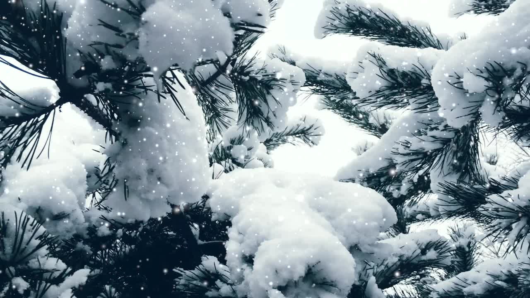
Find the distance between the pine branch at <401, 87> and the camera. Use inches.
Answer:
29.2 in
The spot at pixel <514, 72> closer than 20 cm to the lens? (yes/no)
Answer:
No
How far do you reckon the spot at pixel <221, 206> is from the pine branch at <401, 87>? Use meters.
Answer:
0.454 m
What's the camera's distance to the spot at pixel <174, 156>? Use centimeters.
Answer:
51.8 cm
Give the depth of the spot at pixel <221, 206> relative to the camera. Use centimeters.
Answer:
67.9 cm
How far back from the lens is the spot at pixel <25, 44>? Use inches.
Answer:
16.2 in
